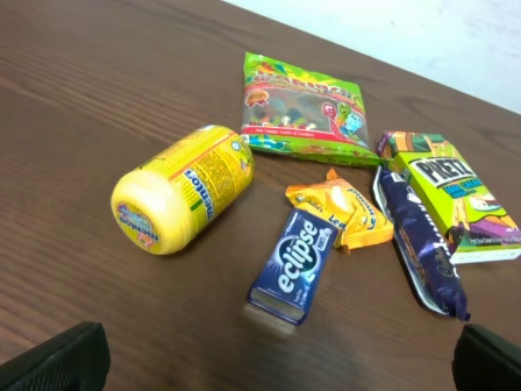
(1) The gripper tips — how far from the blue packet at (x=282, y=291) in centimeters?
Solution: 13.9 cm
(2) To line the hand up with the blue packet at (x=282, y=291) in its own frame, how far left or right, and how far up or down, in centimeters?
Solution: right: 0.3 cm; down: 7.6 cm
